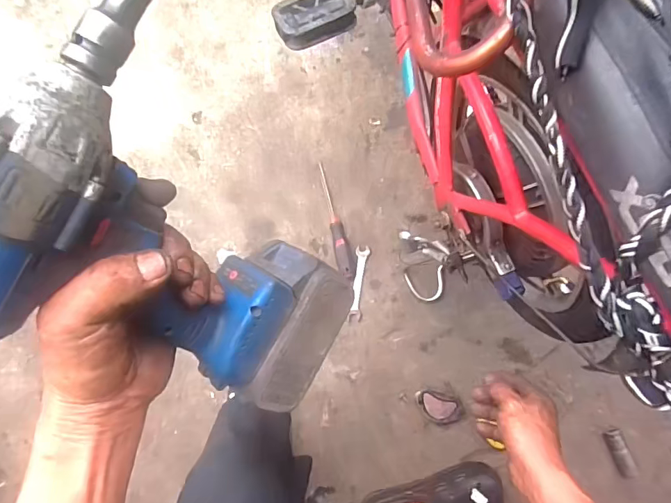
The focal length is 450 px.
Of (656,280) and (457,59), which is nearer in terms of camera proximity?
(656,280)

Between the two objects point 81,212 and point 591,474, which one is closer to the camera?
point 81,212

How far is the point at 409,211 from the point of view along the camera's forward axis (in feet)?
2.842

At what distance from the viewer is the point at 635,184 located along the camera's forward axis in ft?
0.840

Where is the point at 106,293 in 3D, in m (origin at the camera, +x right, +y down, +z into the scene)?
(-0.107, 0.020, 0.208)

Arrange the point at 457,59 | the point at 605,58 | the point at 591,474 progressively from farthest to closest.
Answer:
the point at 591,474
the point at 457,59
the point at 605,58

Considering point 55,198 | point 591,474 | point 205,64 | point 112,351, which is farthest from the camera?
point 205,64

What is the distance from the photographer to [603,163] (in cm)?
26.8

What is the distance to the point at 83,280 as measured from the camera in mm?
208

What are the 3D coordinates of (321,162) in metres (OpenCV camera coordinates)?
(-0.028, -0.175, 0.881)

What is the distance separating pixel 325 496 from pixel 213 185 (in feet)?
2.060

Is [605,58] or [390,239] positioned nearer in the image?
[605,58]

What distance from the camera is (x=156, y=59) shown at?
35.22 inches

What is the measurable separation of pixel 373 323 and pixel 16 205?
71.5 centimetres

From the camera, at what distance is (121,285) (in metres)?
0.211

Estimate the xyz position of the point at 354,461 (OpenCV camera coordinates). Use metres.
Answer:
(0.036, 0.392, 0.833)

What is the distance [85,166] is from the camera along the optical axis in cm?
19.2

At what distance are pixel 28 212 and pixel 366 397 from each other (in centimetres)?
74.9

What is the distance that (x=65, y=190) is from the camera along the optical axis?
0.186 metres

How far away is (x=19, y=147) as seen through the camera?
17.3cm

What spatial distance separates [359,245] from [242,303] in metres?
0.584

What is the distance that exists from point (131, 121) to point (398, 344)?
26.80 inches

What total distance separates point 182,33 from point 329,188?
0.436 meters
